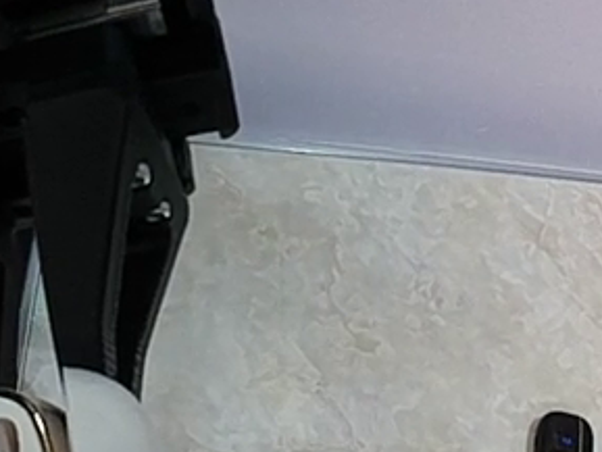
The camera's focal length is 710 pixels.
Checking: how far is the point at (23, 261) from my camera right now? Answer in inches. I'd say 6.8 inches.
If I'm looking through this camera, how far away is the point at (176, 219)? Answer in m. Maybe 0.165 metres.
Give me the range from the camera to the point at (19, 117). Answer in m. 0.132 metres from the camera.
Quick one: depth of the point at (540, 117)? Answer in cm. It's roughly 66.5 centimetres from the lens.
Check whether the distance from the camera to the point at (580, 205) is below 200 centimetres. yes
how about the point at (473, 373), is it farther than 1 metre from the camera no
